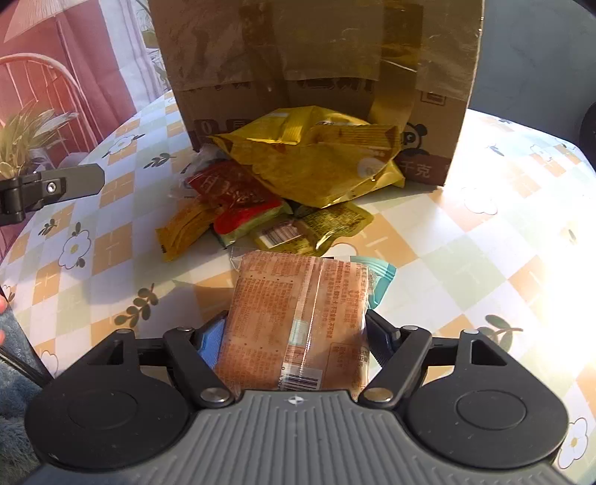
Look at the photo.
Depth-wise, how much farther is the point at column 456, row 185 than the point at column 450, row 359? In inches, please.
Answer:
6.4 in
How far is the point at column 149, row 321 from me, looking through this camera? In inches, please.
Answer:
7.4 in
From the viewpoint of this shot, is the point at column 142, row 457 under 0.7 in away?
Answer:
No
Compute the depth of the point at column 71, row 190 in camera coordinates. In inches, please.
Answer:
4.6 in
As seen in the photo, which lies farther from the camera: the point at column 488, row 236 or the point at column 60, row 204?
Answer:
The point at column 60, row 204
